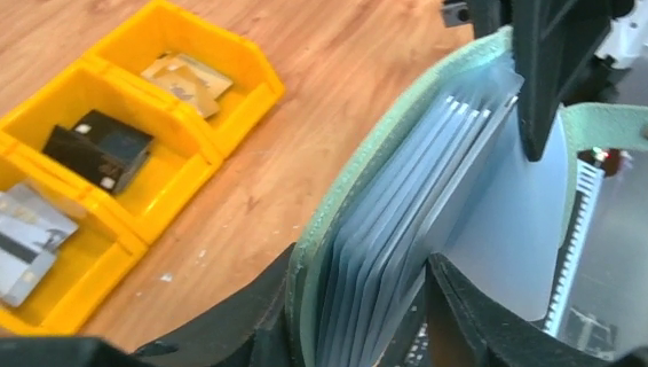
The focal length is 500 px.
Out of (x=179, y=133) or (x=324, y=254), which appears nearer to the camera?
(x=324, y=254)

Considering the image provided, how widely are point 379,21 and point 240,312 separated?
2.244ft

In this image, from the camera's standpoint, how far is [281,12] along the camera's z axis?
2.353 ft

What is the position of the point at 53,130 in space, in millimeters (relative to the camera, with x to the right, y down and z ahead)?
(-281, -55, 547)

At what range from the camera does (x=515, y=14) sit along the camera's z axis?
0.146 m

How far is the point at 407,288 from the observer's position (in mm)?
139

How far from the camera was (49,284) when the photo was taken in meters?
0.498

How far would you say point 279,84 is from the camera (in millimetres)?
599

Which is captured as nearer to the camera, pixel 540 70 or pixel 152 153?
pixel 540 70

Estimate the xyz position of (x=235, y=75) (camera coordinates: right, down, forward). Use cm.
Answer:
(-10.6, -13.1, 61.9)

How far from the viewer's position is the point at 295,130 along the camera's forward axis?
0.611m

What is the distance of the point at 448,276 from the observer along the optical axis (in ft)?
0.376

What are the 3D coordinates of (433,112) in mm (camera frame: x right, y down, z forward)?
(31, -20, 137)

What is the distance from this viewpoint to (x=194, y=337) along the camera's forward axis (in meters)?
0.082

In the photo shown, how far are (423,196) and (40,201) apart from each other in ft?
1.623

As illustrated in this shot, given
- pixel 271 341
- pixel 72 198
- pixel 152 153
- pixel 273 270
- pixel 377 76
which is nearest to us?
pixel 271 341

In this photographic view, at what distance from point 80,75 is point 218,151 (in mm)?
164

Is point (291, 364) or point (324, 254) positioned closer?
point (291, 364)

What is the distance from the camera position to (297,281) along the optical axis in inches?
4.40

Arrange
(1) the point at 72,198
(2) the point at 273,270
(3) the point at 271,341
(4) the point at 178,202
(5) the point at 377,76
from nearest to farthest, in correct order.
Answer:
(3) the point at 271,341 → (2) the point at 273,270 → (1) the point at 72,198 → (4) the point at 178,202 → (5) the point at 377,76

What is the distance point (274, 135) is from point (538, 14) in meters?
0.479

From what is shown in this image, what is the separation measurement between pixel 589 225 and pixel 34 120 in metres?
0.616

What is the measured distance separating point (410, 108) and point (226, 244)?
16.72 inches
